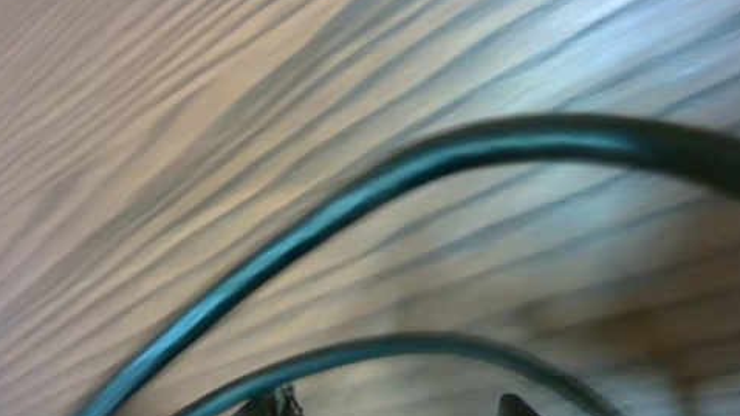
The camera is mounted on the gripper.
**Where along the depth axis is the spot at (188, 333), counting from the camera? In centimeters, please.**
17.1 centimeters.

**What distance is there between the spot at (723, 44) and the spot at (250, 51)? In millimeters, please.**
114 millimeters.

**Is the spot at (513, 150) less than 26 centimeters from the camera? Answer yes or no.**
Yes.

